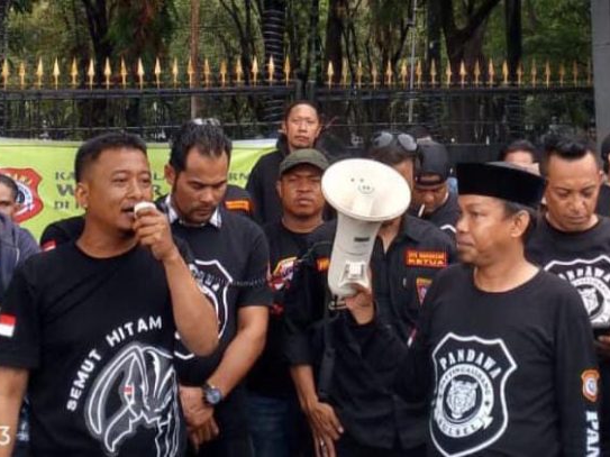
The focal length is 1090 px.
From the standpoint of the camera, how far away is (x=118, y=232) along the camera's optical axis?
3.68 meters

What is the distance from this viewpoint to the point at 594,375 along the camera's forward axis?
382cm

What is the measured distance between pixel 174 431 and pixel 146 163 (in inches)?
37.2

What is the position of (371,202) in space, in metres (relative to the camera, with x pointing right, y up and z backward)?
(0.26, 0.10, -4.22)

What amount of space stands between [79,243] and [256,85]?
5809 mm

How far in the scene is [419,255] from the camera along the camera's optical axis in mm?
4909

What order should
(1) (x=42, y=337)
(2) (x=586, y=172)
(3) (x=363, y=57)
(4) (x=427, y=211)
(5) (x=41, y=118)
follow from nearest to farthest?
1. (1) (x=42, y=337)
2. (2) (x=586, y=172)
3. (4) (x=427, y=211)
4. (5) (x=41, y=118)
5. (3) (x=363, y=57)

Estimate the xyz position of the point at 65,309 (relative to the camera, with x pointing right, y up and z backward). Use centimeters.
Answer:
(-79, -27, -359)

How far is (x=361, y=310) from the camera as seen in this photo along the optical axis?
4458 mm

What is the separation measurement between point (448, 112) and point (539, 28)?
11100 mm

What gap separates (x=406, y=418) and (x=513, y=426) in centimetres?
101

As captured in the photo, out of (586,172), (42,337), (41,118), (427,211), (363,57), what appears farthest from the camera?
(363,57)

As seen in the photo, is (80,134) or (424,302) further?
(80,134)

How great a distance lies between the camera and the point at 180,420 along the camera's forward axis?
12.8 feet

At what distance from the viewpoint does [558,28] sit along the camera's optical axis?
19.3 m

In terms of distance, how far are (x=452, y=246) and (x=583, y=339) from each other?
125 cm

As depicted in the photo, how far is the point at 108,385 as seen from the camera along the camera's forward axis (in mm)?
3606

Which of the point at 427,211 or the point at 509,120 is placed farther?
the point at 509,120

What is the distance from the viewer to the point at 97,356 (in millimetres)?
3590

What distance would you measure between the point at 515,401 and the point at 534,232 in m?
0.98

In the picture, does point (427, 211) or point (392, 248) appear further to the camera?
point (427, 211)

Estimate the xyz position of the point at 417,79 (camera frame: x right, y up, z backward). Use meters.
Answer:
(1.09, 1.45, -10.58)

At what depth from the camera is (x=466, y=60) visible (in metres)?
17.4
